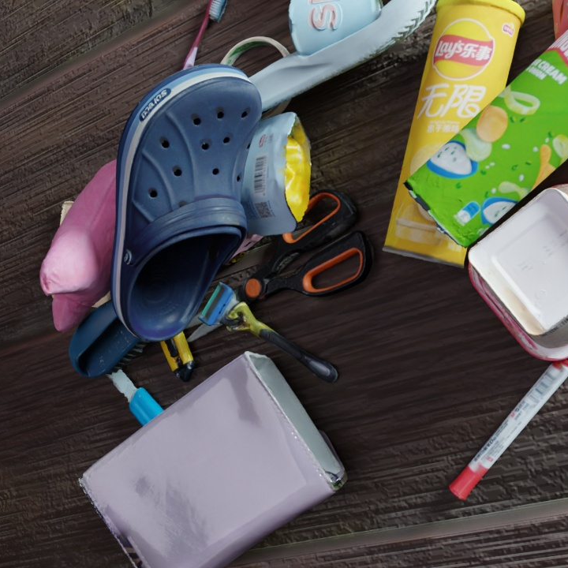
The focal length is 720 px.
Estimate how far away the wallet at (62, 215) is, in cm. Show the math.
Edge pixels: (62, 202), (102, 304)
Real size across the line of sight ≈ 12.2 cm
Size in the image = √((102 - 62)² + (304 - 202)²) = 110 px
Depth = focal length × real size / size in the image = 720 × 12.2 / 110 = 79.9 cm
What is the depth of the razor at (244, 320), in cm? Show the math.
Edge pixels: (214, 289), (335, 381)
Real size across the line of sight ≈ 14.4 cm
Size in the image = √((335 - 214)² + (381 - 289)²) = 152 px
Depth = focal length × real size / size in the image = 720 × 14.4 / 152 = 68.2 cm
